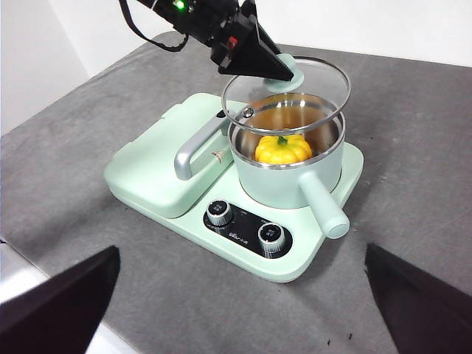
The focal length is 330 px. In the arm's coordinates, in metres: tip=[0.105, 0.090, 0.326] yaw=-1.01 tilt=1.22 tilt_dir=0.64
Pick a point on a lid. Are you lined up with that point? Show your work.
Lid: at (287, 84)
Going straight down, the gripper lands: below the image
Error right in the image: about 0.037 m
Error up in the image: about 0.336 m
Image right, in the arm's axes = (cos(yaw), sin(yaw)) = (cos(-1.01), sin(-1.01)) = (0.532, -0.847)
Image up, in the arm's axes = (-sin(yaw), cos(yaw)) = (0.847, 0.532)
Move = error right * image right + error up * image up = 0.037 * (0.532, -0.847) + 0.336 * (0.847, 0.532) = (0.304, 0.147) m
New position = tip + move = (0.105, 0.090) + (0.304, 0.147) = (0.409, 0.237) m
Length of the move = sqrt(0.304^2 + 0.147^2) = 0.338 m
Lined up (within 0.02 m)? 0.338 >= 0.02, so no
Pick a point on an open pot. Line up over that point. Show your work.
Open pot: at (284, 185)
Going straight down, the gripper lands: below the image
Error right in the image: about 0.013 m
Error up in the image: about 0.235 m
Image right, in the arm's axes = (cos(yaw), sin(yaw)) = (cos(-1.01), sin(-1.01)) = (0.532, -0.847)
Image up, in the arm's axes = (-sin(yaw), cos(yaw)) = (0.847, 0.532)
Move = error right * image right + error up * image up = 0.013 * (0.532, -0.847) + 0.235 * (0.847, 0.532) = (0.206, 0.114) m
New position = tip + move = (0.105, 0.090) + (0.206, 0.114) = (0.311, 0.204) m
Length of the move = sqrt(0.206^2 + 0.114^2) = 0.235 m
Lined up to begin with (within 0.02 m)? 0.235 >= 0.02, so no
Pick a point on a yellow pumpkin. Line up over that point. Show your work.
Yellow pumpkin: at (284, 150)
Going straight down, the gripper lands: below the image
Error right in the image: about 0.020 m
Error up in the image: about 0.300 m
Image right, in the arm's axes = (cos(yaw), sin(yaw)) = (cos(-1.01), sin(-1.01)) = (0.532, -0.847)
Image up, in the arm's axes = (-sin(yaw), cos(yaw)) = (0.847, 0.532)
Move = error right * image right + error up * image up = 0.020 * (0.532, -0.847) + 0.300 * (0.847, 0.532) = (0.265, 0.143) m
New position = tip + move = (0.105, 0.090) + (0.265, 0.143) = (0.370, 0.233) m
Length of the move = sqrt(0.265^2 + 0.143^2) = 0.301 m
Lined up to begin with (within 0.02 m)? 0.301 >= 0.02, so no
